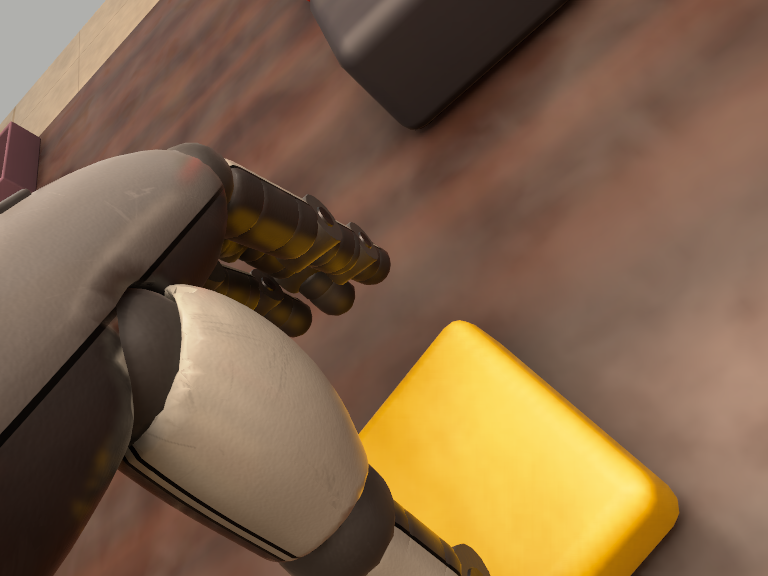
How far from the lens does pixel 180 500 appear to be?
0.080m

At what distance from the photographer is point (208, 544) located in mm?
234

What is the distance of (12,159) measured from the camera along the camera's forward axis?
50.8 centimetres

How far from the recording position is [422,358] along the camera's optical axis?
176 mm

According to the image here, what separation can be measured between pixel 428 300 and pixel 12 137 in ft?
1.487

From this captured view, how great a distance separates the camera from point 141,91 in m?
0.458

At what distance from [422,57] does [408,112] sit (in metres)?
0.021

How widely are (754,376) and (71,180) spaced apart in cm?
14.3

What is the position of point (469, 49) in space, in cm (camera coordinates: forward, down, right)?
(23.2, -8.3, 3.0)

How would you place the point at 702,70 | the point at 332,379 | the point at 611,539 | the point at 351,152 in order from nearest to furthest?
the point at 611,539, the point at 702,70, the point at 332,379, the point at 351,152

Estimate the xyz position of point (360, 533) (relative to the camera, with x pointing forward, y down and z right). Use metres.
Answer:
(0.090, 0.034, -0.003)

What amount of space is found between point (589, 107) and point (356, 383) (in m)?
0.117

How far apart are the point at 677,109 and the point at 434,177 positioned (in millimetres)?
84

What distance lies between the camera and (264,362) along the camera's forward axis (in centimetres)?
8.0

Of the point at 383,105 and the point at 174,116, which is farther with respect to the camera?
the point at 174,116

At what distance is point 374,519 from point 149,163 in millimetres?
61

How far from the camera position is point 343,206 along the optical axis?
266 millimetres

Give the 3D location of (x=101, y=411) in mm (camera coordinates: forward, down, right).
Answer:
(65, 12, -28)

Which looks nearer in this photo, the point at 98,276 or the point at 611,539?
the point at 98,276

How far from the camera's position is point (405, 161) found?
0.254 m

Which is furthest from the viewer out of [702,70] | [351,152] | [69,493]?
[351,152]

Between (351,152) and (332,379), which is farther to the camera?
(351,152)

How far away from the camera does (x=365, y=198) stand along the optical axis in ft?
0.852
